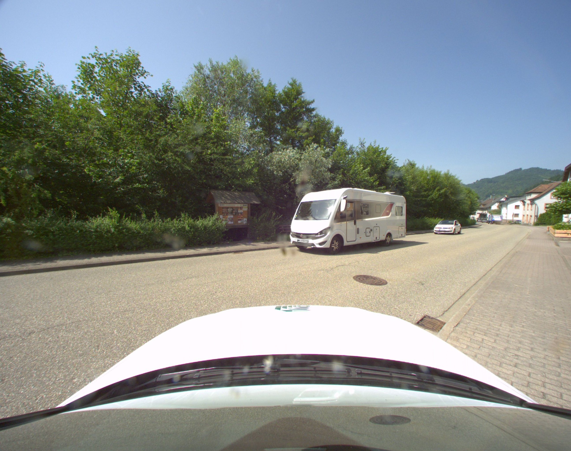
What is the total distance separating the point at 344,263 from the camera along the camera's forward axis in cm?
683

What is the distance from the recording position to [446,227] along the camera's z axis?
827 inches

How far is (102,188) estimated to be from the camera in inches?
341

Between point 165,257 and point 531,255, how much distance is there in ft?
48.3

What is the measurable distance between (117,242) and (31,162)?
133 inches

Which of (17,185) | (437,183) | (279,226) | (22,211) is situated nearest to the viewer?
(22,211)

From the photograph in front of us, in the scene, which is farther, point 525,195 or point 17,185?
point 525,195

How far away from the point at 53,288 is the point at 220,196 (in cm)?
716

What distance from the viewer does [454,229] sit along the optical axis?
814 inches

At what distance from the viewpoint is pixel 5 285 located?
4234 millimetres

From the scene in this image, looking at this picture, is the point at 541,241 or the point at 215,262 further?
the point at 541,241

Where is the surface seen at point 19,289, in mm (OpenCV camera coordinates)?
(-5168, 1229, 4083)

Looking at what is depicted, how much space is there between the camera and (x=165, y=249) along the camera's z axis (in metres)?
8.42

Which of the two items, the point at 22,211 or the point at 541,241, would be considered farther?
the point at 541,241

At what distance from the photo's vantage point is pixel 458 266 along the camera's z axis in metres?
7.20

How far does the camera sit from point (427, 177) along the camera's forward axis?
3533 cm

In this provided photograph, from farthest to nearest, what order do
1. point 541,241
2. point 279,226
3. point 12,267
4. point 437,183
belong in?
1. point 437,183
2. point 541,241
3. point 279,226
4. point 12,267

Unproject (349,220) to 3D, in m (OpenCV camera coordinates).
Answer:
(2.52, -0.15, 8.94)

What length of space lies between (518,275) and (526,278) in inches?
10.7

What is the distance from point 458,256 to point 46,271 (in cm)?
1372

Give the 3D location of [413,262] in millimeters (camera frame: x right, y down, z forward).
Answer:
(4322, 1325, 7448)

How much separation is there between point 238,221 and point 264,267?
6349mm

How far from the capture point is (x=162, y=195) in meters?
9.84
